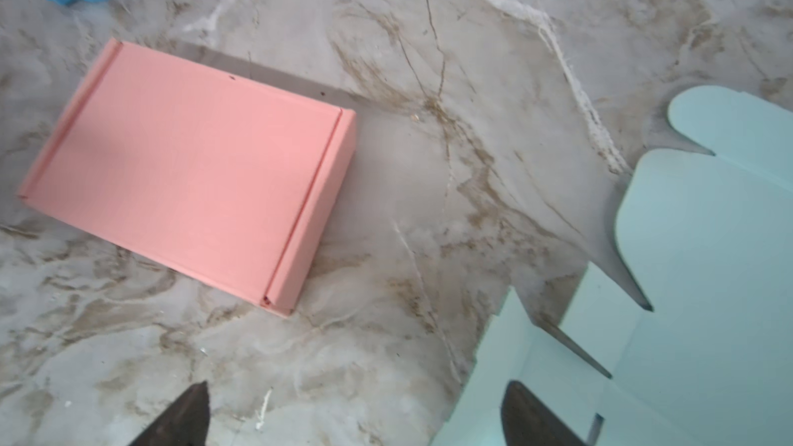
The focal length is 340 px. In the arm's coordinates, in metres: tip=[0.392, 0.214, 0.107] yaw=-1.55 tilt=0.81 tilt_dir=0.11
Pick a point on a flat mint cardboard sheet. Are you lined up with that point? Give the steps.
Flat mint cardboard sheet: pixel (735, 276)
Spot straight below the gripper: (367, 371)
Gap right in the picture ≈ 0.195 m
Gap up in the picture ≈ 0.044 m
Picture right, in the arm's axes = (cos(yaw), sin(yaw)) = (cos(-1.55), sin(-1.55)) = (0.021, -1.000)
Picture up, in the arm's axes = (-sin(yaw), cos(yaw)) = (1.000, 0.021)
Move = gap right · picture right + gap up · picture up = 0.195 · (0.021, -1.000) + 0.044 · (1.000, 0.021) = (0.048, -0.194) m
New position = tip + move = (0.392, 0.214) + (0.048, -0.194) = (0.440, 0.020) m
Length of the move = √(0.048² + (-0.194)²) = 0.200 m
Lined up (within 0.02 m)? 0.200 ≥ 0.02, so no
